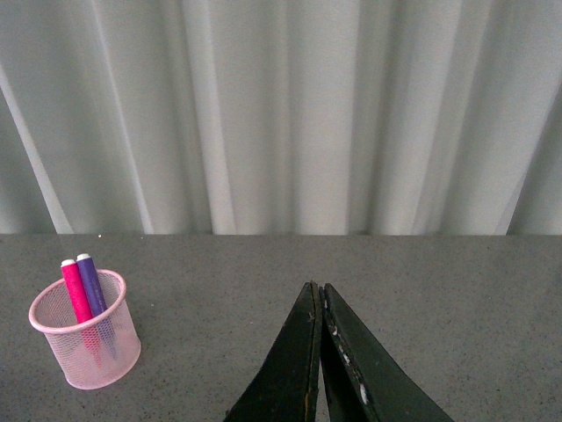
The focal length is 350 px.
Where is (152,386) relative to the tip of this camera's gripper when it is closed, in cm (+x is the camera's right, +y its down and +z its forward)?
(-14.7, 16.2, 27.5)

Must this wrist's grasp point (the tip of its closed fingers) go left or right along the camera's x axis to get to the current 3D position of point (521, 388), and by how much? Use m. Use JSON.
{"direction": "right", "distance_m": 0.248}

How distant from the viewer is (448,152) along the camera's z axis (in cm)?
60.6

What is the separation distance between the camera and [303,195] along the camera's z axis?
63.3 cm

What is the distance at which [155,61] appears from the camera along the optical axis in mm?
518

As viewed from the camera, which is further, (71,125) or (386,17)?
(71,125)

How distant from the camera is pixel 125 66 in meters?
0.50

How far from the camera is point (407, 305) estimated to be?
48.2 centimetres

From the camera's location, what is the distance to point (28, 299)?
19.85 inches

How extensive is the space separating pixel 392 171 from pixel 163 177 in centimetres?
40.0

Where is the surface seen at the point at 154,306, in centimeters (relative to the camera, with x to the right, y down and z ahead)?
(-17.5, 12.7, 48.4)

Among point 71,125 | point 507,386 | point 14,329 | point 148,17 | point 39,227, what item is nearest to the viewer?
point 507,386

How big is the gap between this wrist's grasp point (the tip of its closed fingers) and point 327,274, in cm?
45.2

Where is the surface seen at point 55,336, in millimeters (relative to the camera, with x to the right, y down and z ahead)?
(-213, 114, 328)

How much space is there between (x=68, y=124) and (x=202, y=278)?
343mm

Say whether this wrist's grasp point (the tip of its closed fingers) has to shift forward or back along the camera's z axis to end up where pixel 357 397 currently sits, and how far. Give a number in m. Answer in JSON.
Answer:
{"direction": "back", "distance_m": 0.039}

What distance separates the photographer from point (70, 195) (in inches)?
24.84

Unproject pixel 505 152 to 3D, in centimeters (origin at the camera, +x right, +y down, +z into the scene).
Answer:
(36.8, -10.3, 56.9)

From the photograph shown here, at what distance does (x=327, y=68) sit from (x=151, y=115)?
0.28 metres

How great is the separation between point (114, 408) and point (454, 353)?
1.247 ft

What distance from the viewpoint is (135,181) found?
1.940 feet

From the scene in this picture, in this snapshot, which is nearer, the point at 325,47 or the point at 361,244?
the point at 325,47

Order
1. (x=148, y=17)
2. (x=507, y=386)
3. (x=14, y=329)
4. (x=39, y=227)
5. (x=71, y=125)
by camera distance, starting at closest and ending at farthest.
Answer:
(x=507, y=386), (x=14, y=329), (x=148, y=17), (x=71, y=125), (x=39, y=227)

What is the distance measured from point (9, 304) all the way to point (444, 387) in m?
0.58

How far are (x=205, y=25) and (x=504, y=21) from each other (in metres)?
0.42

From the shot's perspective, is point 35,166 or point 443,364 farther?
point 35,166

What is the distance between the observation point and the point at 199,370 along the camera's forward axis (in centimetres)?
39.3
